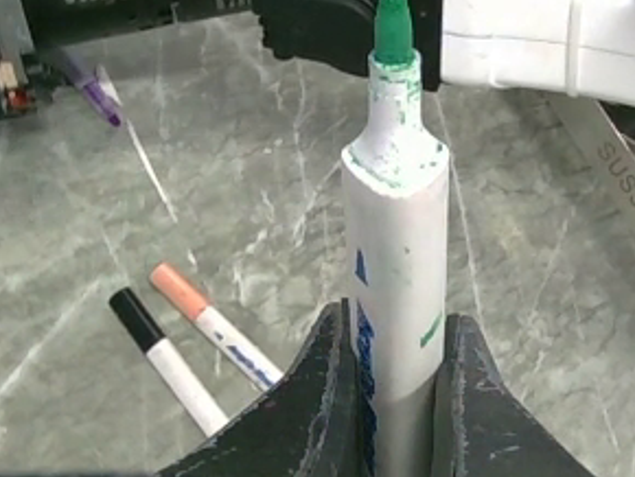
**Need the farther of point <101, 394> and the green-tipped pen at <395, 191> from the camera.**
Point <101, 394> is farther.

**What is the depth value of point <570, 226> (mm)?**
Somewhere near 561 mm.

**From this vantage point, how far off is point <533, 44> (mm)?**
Around 320 mm.

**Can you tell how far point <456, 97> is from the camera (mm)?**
Roughly 577 mm from the viewpoint.

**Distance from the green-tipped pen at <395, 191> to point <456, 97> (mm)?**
~490 mm

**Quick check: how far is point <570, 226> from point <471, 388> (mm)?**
About 477 mm.

